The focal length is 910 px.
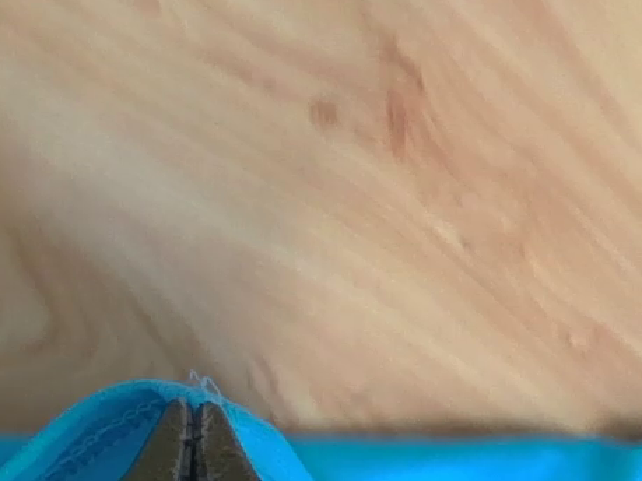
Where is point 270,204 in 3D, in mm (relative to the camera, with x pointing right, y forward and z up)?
(-12, 210, 8)

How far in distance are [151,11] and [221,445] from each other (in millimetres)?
98

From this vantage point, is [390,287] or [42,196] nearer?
[42,196]

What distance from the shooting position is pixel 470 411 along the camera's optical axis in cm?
26.3

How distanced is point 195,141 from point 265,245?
0.03 meters

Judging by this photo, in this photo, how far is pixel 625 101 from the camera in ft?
0.85

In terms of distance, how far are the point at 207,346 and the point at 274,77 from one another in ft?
0.21

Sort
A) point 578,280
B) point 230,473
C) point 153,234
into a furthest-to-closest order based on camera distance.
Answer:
point 578,280
point 153,234
point 230,473

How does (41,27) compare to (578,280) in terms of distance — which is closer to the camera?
(41,27)

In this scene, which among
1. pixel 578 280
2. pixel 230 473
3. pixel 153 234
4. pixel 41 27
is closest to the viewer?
pixel 230 473

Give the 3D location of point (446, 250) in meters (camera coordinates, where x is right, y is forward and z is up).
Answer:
(0.031, 0.241, -0.003)

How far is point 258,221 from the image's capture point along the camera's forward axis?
0.686 feet

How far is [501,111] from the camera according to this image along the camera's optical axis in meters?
0.24

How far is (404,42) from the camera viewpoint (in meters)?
0.22

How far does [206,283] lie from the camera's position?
206 mm

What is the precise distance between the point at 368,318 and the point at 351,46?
0.07 meters

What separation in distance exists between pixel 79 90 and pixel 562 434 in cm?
18.6

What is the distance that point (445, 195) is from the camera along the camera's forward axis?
0.24m

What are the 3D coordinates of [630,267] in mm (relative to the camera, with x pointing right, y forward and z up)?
(89, 280, -9)

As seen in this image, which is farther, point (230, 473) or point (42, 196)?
point (42, 196)

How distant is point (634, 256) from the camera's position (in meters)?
0.28

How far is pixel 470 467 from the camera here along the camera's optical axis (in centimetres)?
26.4

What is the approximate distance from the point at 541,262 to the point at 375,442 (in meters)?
0.07
